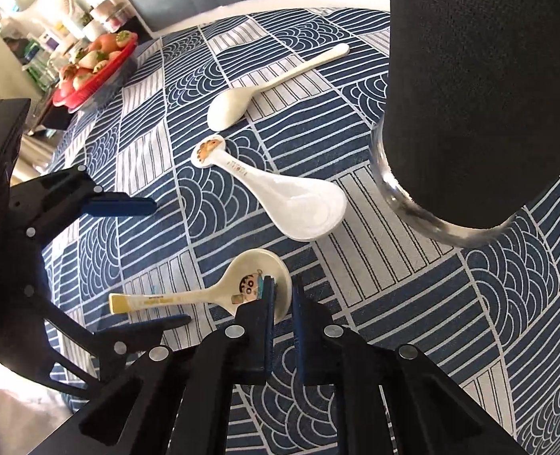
Let me know the depth of the point at (266, 56). A rough figure will do.
About 22 centimetres.
Say the depth of the point at (117, 117). A rough figure will do.
About 26 centimetres.
How far are the point at (212, 119) and the point at (264, 50) from each other? A rough figure will do.
About 12 centimetres.
The point at (212, 119): more than 10 centimetres from the lens or not? (yes/no)
Yes.
How far is the point at (150, 178) from me, looking through this camera? A rough figure will do.
About 19 centimetres.
Is the point at (241, 359) nearer to the camera than the point at (264, 50), or the other way round?
The point at (241, 359).
At what distance from the camera does the point at (211, 156) appear? A rough figure will do.
About 17 centimetres.
